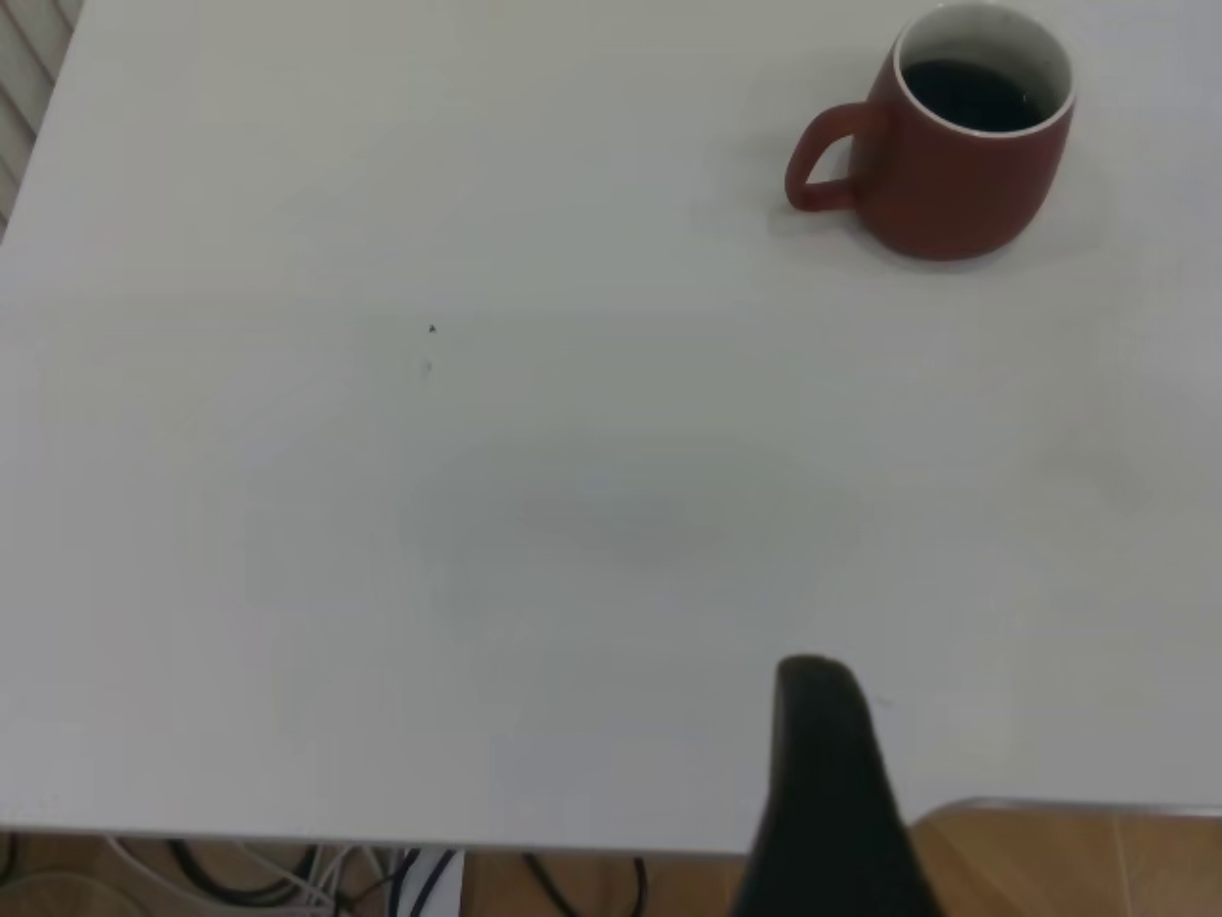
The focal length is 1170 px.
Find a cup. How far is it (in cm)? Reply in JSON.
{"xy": [953, 142], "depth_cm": 49.6}
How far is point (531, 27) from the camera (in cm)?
63.5
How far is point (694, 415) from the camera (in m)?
0.532
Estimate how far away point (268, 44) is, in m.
0.633
